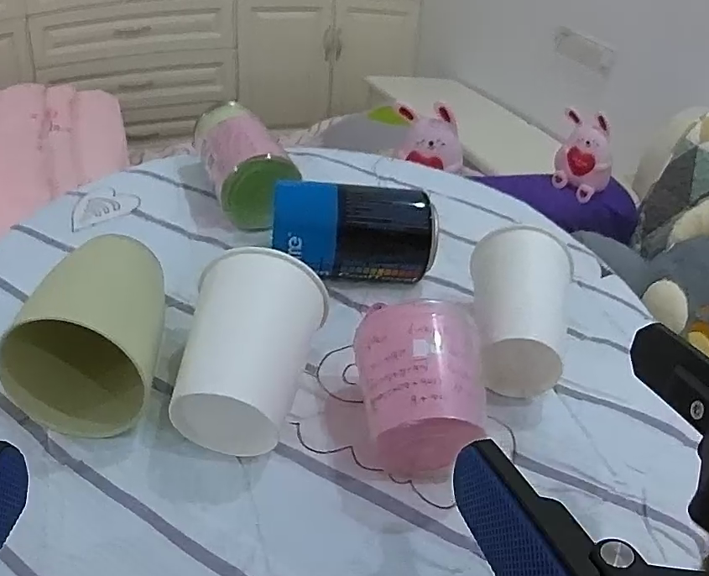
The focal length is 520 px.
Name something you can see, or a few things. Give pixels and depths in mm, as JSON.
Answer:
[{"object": "white paper cup", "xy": [249, 353], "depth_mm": 223}, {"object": "pink translucent cup", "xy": [421, 386], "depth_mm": 221}, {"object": "pale green cup", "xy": [81, 344], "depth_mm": 265}, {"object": "pink-and-green can", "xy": [245, 164], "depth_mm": 361}, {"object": "blue-and-black can", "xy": [354, 235], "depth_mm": 330}]

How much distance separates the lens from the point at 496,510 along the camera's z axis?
0.308 ft

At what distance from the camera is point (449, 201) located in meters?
0.470

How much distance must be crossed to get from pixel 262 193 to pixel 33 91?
4.075ft

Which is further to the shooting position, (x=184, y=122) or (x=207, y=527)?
(x=184, y=122)

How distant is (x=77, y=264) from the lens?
0.234 metres

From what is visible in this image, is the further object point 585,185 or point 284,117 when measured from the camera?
point 284,117

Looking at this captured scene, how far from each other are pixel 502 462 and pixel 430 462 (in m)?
0.140

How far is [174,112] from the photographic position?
1.855 metres

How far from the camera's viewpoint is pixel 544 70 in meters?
1.439

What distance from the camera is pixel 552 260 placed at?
11.89 inches

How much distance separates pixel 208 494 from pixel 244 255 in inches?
4.66

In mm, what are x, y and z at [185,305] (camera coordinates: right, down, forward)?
(-107, 11, 316)

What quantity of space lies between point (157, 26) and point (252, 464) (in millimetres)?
1869

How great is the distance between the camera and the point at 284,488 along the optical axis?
22.6 centimetres

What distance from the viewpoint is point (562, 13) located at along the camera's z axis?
1.296 m

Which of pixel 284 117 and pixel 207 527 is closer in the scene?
pixel 207 527

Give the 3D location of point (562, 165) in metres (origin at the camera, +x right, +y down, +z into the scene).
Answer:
(0.397, -0.222, 0.897)
